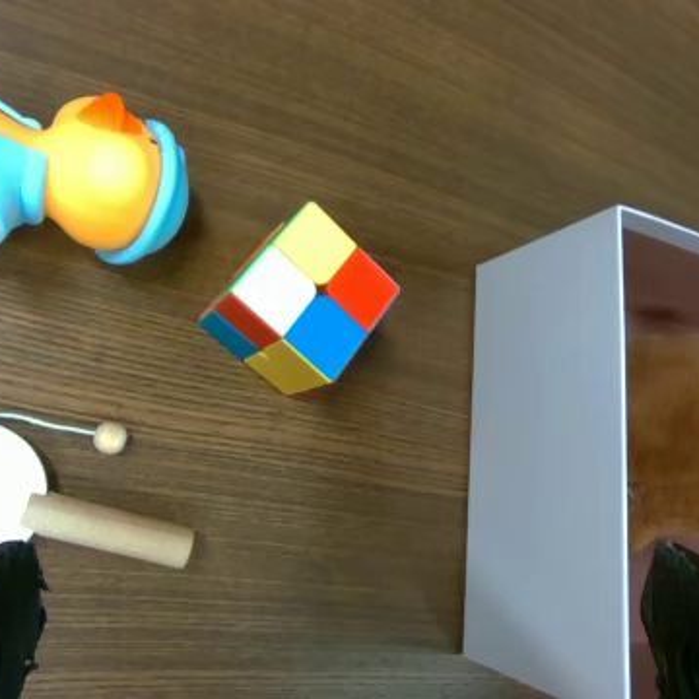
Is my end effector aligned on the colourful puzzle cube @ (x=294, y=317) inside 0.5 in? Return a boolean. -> False
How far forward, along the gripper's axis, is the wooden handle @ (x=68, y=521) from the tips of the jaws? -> About 9.7 cm.
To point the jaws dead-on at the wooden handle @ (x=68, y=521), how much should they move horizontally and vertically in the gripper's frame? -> You'd move 9.4 cm left and 7.5 cm down.
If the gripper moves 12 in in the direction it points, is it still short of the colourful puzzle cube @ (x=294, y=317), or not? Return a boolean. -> False
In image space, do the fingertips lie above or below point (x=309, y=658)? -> The fingertips appear above point (x=309, y=658) in the picture.
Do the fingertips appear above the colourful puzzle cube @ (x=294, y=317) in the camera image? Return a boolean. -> False.
